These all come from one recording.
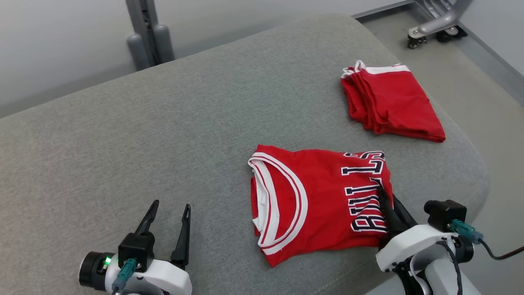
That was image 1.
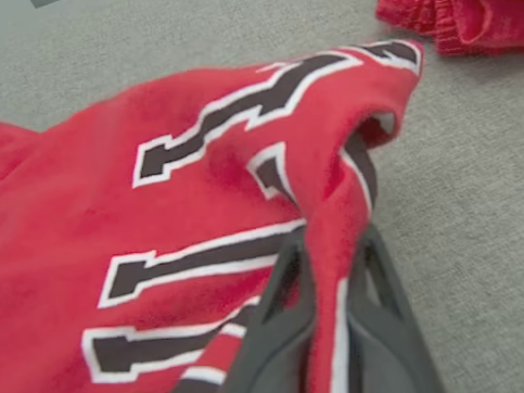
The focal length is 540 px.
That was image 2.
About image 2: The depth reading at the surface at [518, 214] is 16.3 cm.
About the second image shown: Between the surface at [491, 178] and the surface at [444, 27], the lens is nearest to the surface at [491, 178].
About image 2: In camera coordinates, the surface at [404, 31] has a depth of 24.2 cm.
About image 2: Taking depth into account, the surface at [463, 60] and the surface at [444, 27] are 1.8 cm apart.
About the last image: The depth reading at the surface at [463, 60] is 21.7 cm.
